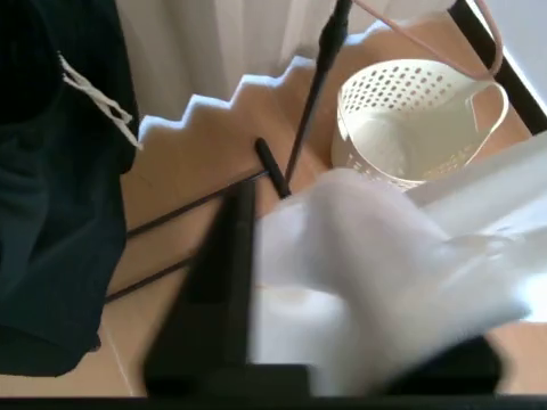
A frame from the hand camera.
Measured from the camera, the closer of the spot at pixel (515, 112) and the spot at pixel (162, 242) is the spot at pixel (162, 242).
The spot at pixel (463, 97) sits 111 cm from the camera.
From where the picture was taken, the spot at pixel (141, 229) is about 123 cm away.
